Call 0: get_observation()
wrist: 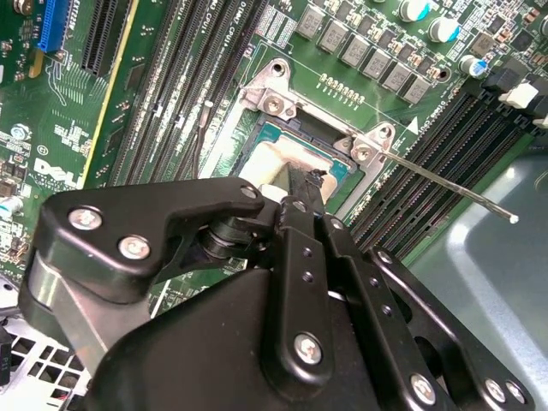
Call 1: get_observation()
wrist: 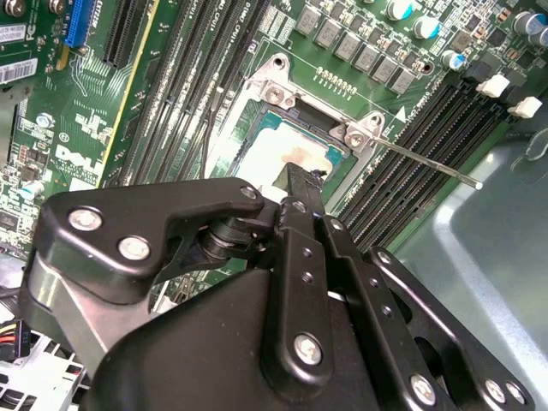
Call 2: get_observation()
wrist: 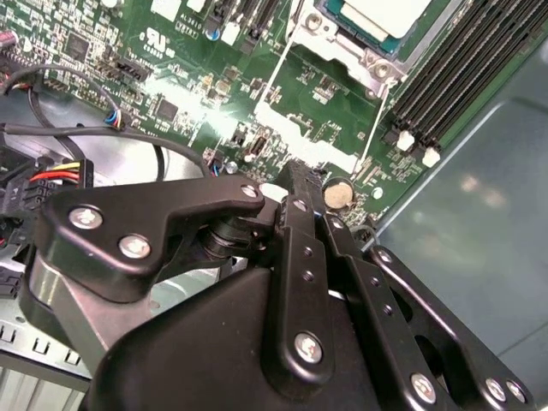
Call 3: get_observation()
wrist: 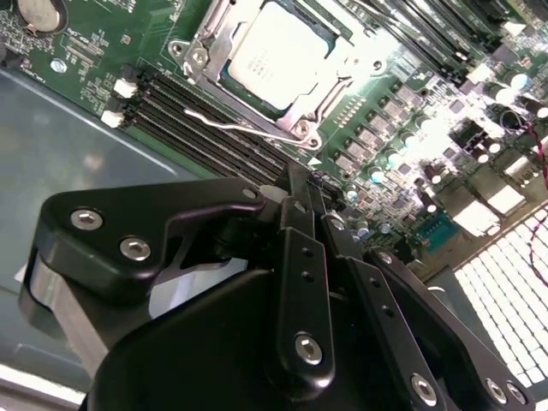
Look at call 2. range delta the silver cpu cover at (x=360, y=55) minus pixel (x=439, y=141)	-0.03 meters
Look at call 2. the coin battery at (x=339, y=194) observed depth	0.23 meters
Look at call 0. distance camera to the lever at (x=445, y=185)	0.11 meters
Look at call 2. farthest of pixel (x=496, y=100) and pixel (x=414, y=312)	pixel (x=496, y=100)
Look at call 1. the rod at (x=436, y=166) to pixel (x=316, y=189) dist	0.05 meters
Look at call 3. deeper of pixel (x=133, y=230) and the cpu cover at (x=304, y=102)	the cpu cover at (x=304, y=102)
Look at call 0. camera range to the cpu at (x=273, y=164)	0.16 meters
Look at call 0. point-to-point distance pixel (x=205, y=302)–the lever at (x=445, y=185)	0.09 meters
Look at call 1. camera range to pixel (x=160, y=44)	0.14 meters
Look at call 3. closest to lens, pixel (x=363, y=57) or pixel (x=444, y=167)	pixel (x=363, y=57)
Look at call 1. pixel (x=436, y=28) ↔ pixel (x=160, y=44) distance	0.12 meters
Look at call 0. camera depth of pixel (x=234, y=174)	0.16 meters
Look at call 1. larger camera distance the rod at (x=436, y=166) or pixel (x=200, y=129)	pixel (x=200, y=129)
